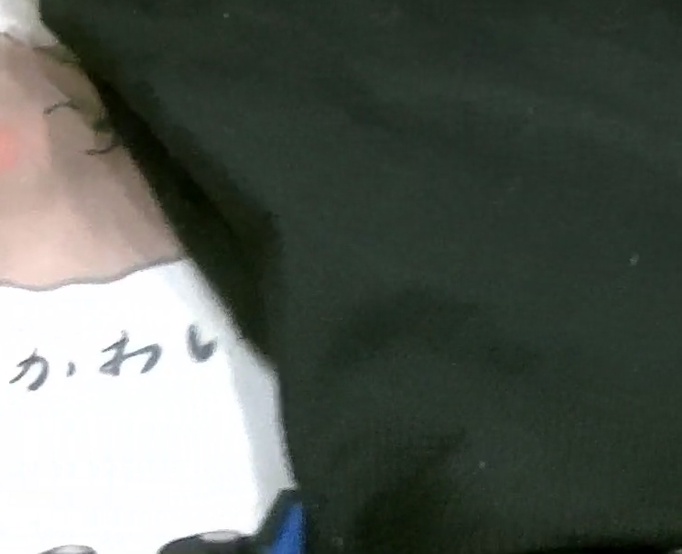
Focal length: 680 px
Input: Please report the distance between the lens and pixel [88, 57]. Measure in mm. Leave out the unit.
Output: 244
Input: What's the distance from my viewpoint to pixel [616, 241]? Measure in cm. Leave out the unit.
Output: 20.0
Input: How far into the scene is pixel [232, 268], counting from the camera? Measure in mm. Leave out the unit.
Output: 203
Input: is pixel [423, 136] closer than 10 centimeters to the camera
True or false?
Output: False
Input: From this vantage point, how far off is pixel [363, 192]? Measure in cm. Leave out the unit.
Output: 20.2
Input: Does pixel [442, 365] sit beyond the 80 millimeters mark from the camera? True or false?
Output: True
